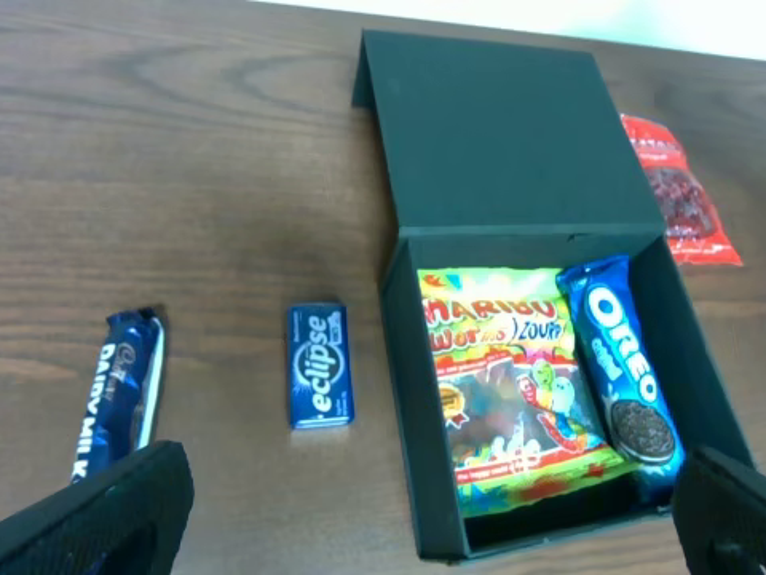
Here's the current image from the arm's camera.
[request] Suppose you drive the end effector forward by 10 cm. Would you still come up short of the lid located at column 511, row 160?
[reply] yes
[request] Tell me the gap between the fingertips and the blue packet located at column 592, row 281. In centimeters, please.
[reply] about 31.7 cm
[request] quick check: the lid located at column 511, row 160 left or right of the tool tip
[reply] right
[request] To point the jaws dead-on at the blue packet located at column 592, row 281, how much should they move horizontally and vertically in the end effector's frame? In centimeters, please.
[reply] 12.2 cm right, 9.3 cm down
